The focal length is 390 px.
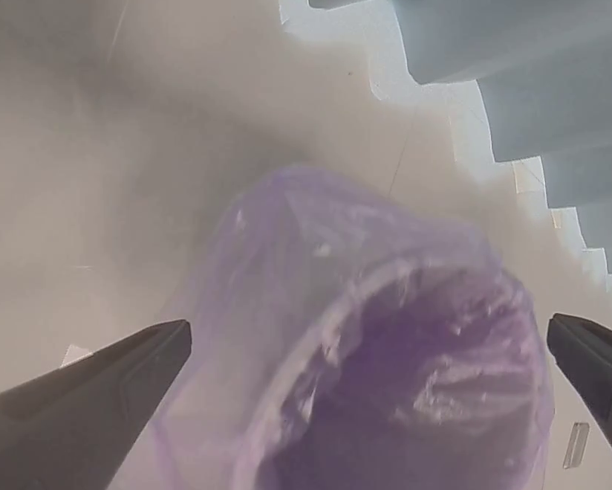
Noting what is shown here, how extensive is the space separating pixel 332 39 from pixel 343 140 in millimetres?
141

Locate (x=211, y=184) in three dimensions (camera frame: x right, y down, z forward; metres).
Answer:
(-0.096, -0.058, 0.384)

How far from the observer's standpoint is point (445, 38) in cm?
38.0

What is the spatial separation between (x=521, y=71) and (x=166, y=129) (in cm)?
47.4

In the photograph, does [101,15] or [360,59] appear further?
[360,59]

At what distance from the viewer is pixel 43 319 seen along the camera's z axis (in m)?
0.304

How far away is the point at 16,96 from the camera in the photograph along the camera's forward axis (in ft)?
0.918

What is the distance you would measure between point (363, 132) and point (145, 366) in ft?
1.504

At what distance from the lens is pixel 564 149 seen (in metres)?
0.459

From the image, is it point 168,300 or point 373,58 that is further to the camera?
point 373,58

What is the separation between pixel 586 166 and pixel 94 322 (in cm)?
73.6

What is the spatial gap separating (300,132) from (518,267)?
0.513 metres

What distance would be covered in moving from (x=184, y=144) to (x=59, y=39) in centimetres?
15.7

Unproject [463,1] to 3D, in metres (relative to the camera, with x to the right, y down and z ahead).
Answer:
(0.169, -0.258, 0.337)

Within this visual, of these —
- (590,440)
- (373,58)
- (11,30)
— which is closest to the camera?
(11,30)

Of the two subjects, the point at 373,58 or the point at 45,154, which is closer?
the point at 45,154

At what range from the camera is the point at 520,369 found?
9.42 inches

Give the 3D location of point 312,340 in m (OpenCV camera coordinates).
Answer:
(0.002, 0.038, 0.157)

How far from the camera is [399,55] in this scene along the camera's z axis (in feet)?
1.732

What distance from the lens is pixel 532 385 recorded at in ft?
0.773

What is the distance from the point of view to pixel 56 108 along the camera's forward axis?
0.300 meters

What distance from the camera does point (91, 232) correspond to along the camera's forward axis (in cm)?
32.4

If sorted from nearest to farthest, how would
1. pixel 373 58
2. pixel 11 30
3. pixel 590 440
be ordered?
pixel 11 30
pixel 373 58
pixel 590 440
